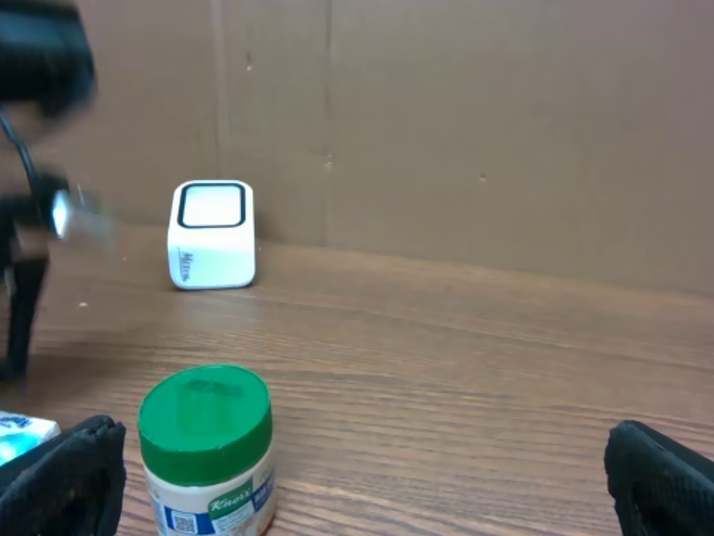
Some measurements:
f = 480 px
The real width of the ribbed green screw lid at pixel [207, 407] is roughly 61 mm.
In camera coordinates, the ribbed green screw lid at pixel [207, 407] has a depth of 247 mm.
